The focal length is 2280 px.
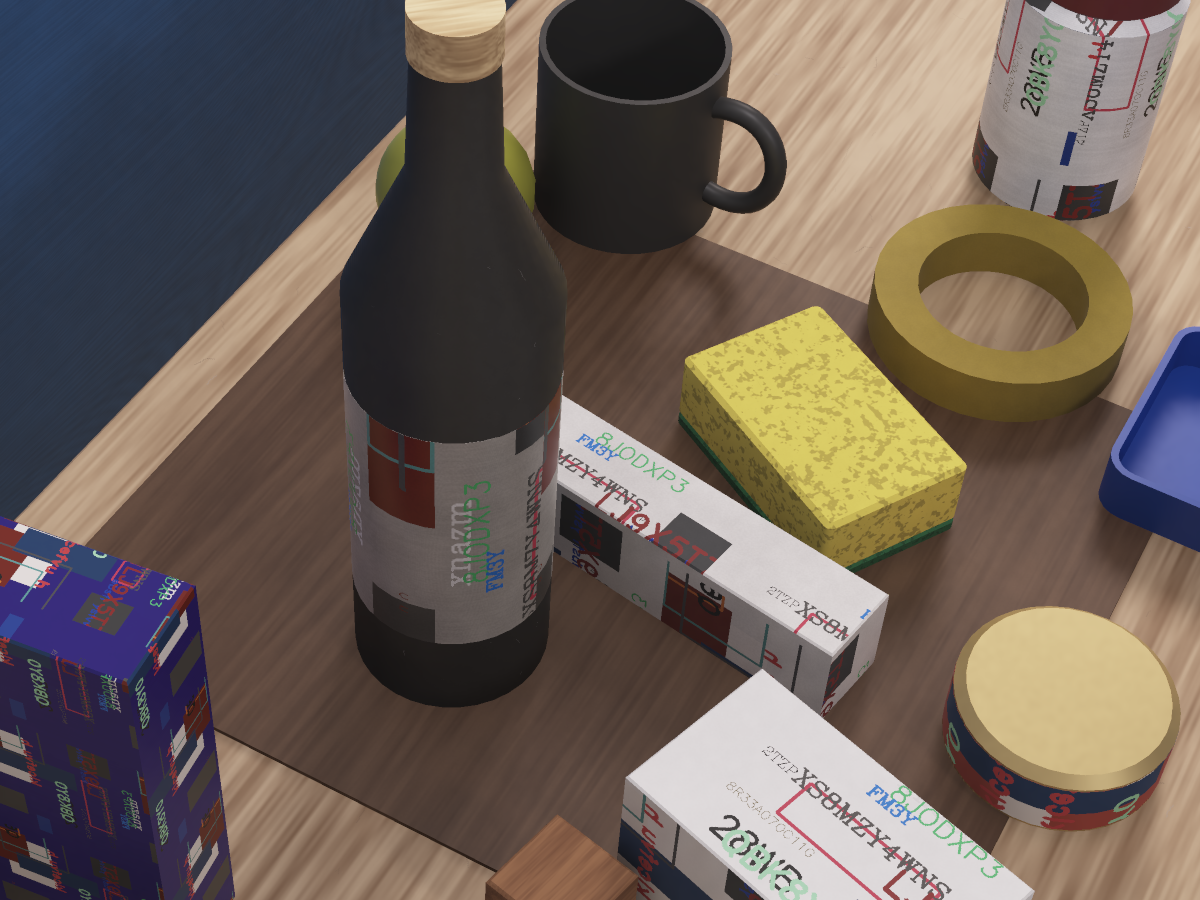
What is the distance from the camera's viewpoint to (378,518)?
805 mm

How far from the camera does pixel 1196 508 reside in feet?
3.051

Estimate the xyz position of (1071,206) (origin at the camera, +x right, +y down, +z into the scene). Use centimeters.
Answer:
(22.1, -11.4, 106.8)

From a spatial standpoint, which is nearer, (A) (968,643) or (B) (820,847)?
(B) (820,847)

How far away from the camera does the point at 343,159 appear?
1.656 m

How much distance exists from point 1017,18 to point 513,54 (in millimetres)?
263

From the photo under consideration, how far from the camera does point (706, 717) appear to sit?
788 mm

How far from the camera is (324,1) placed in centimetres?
153.6

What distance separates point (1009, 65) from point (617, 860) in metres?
0.442

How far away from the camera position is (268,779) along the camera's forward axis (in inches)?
33.42

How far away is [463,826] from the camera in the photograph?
837 mm

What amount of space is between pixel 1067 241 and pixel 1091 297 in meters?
0.037

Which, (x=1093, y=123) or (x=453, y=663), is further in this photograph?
(x=1093, y=123)

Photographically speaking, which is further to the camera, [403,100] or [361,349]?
[403,100]

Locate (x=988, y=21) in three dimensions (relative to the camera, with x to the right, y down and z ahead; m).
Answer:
(0.202, -0.223, 1.186)

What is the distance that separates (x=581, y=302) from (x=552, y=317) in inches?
10.95

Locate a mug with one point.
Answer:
(639, 147)

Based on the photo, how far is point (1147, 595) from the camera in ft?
3.053
